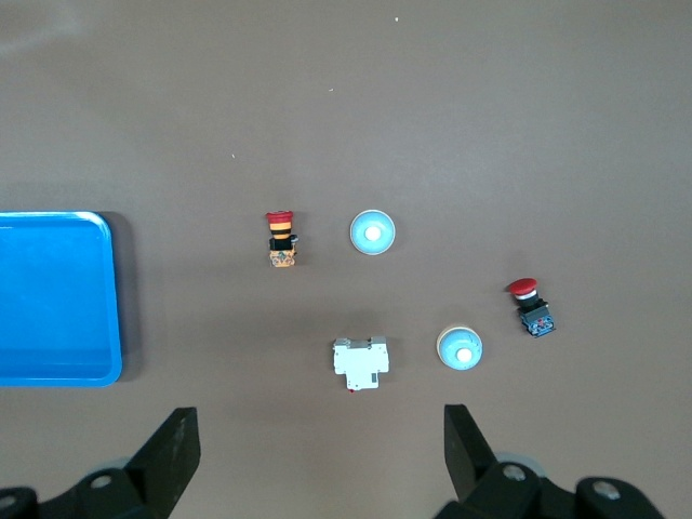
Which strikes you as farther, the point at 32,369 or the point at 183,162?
the point at 32,369

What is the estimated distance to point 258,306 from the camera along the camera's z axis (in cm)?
62.7

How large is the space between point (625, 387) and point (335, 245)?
0.478 m

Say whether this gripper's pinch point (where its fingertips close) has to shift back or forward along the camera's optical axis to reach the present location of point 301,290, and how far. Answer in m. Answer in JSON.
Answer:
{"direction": "forward", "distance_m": 0.457}

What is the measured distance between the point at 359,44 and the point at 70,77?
0.416 m

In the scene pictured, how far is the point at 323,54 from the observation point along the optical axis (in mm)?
573

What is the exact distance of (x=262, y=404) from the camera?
64.8 centimetres

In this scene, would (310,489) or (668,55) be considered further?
(310,489)

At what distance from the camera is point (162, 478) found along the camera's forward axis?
12.0 cm

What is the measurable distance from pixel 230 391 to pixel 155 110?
432 millimetres

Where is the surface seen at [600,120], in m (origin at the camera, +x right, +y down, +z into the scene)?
(0.344, -0.192, 0.565)

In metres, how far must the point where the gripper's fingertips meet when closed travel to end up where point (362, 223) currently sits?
0.424

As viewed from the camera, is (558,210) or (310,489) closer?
(558,210)

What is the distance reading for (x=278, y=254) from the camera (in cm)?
58.8

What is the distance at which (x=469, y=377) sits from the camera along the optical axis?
0.627 metres

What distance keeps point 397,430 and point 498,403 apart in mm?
160

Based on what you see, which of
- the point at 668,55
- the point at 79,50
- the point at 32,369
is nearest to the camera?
the point at 668,55

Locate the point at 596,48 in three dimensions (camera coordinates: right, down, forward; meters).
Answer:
(0.331, -0.284, 0.553)

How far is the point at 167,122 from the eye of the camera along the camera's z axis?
59.7 cm

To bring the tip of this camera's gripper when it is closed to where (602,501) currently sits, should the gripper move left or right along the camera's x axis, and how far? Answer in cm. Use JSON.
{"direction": "right", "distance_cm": 6.7}

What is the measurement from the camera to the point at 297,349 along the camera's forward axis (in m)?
0.633

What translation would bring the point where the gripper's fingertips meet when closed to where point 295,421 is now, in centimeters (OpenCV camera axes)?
(-7.1, 18.9, 48.5)

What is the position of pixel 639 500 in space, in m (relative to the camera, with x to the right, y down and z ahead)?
(0.065, 0.054, 0.093)

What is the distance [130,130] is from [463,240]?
506 mm

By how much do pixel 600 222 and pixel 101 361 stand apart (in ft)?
2.536

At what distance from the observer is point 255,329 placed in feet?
2.074

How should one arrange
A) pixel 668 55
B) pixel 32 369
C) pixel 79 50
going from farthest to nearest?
1. pixel 32 369
2. pixel 79 50
3. pixel 668 55
